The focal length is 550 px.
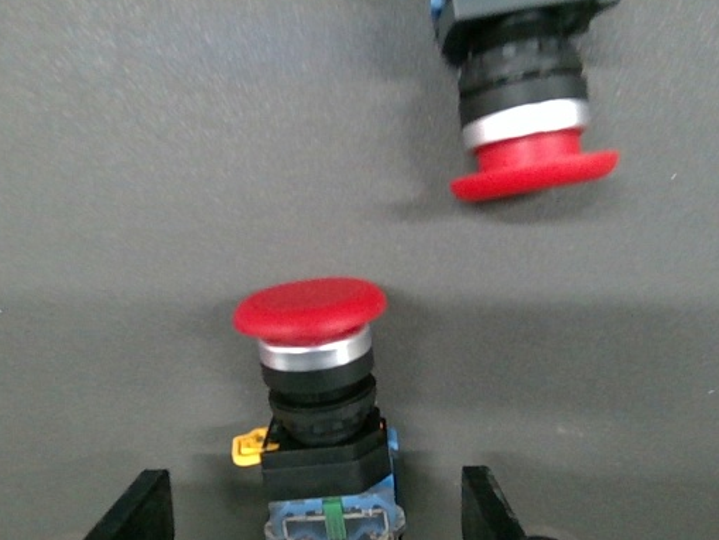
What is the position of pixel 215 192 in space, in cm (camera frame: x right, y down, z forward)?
(-4.1, -2.2, 15.6)

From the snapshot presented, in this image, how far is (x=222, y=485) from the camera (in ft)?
0.556

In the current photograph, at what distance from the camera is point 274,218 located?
0.513 ft

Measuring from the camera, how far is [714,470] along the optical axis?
0.165m

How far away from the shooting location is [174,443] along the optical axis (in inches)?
6.59

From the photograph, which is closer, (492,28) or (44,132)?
(492,28)

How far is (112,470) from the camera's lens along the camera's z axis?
169 millimetres

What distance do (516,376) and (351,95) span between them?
0.307 feet

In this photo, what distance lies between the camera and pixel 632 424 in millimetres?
164

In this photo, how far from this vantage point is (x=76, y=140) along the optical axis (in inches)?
6.06

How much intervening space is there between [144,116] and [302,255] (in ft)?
0.190

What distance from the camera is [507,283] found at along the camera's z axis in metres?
0.158

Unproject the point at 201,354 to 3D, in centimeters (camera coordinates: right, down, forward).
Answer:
(-4.8, 2.5, 16.3)

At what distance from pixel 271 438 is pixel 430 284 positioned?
62 millimetres

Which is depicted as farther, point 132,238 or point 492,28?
point 132,238

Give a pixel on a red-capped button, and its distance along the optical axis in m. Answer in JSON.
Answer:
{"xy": [318, 437], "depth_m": 0.139}

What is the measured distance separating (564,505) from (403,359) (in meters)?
0.070
